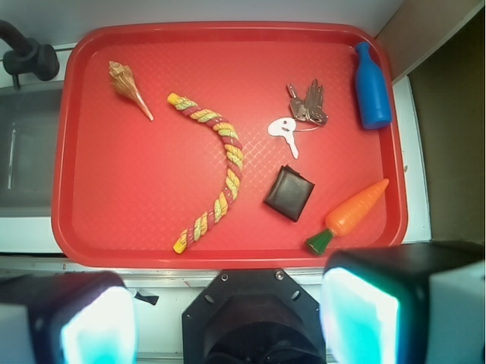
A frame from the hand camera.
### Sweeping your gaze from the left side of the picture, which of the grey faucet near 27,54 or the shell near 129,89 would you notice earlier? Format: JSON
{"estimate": "the grey faucet"}

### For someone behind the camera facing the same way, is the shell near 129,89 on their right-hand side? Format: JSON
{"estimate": "no"}

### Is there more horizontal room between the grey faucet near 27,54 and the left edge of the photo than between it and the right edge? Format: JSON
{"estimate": "no"}

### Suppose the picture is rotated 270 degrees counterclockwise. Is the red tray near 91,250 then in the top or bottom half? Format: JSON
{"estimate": "top"}

